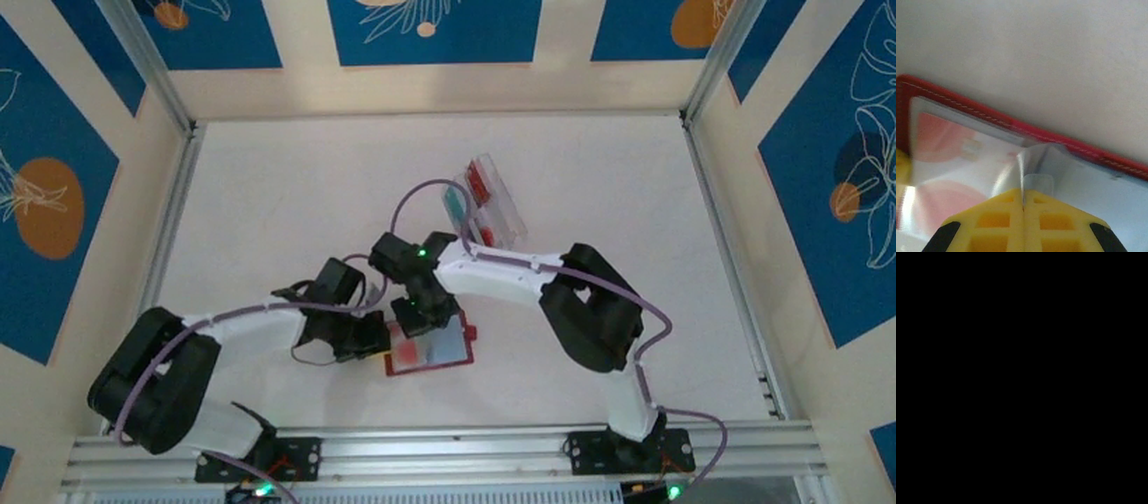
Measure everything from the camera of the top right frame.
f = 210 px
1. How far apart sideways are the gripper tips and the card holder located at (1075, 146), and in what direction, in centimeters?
For the card holder located at (1075, 146): 2.4 cm right.
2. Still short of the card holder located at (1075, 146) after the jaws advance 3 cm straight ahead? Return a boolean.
false
